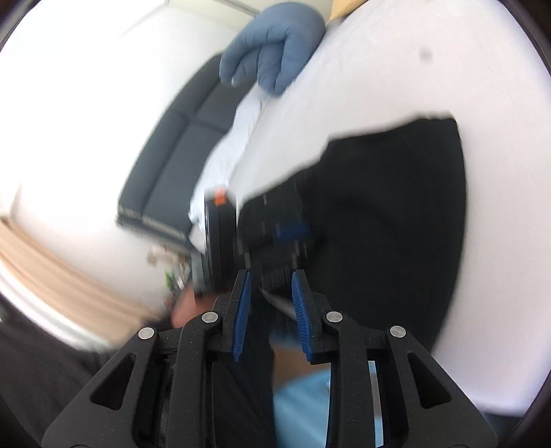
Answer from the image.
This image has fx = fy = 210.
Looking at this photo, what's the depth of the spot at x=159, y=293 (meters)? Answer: Depth: 1.807 meters.
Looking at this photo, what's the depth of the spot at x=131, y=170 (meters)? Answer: Depth: 1.518 meters.
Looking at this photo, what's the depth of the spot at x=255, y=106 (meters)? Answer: Depth: 1.399 meters.
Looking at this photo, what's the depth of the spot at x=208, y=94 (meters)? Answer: Depth: 1.699 meters.
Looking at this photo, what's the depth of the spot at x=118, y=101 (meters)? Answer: Depth: 1.491 meters.
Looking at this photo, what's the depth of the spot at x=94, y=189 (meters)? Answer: Depth: 1.490 meters.
